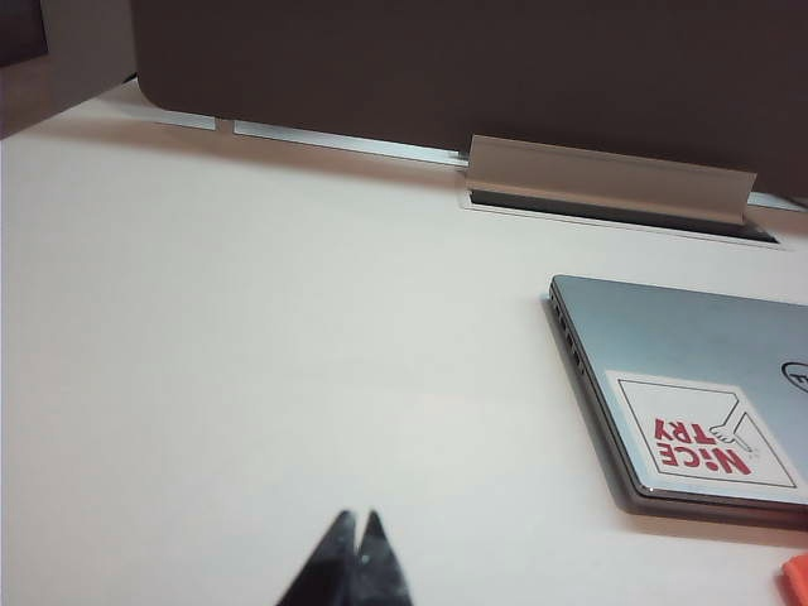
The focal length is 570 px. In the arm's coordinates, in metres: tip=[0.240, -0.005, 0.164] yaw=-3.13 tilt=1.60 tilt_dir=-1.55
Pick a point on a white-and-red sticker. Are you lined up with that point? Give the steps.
White-and-red sticker: at (701, 442)
Spot straight below the gripper: below the image
Gap right in the image: about 0.186 m
Gap up in the image: about 0.193 m
Image right, in the arm's axes = (cos(yaw), sin(yaw)) = (cos(-3.13), sin(-3.13)) = (-1.000, -0.012)
Image up, in the arm's axes = (-sin(yaw), cos(yaw)) = (0.012, -1.000)
Move = gap right * image right + gap up * image up = 0.186 * (-1.000, -0.012) + 0.193 * (0.012, -1.000) = (-0.184, -0.195) m
Goal = tip + move = (0.240, -0.005) + (-0.184, -0.195) = (0.056, -0.200) m
Length of the move = sqrt((-0.184)^2 + (-0.195)^2) = 0.268 m
Lined up (within 0.02 m)? 0.268 >= 0.02, so no
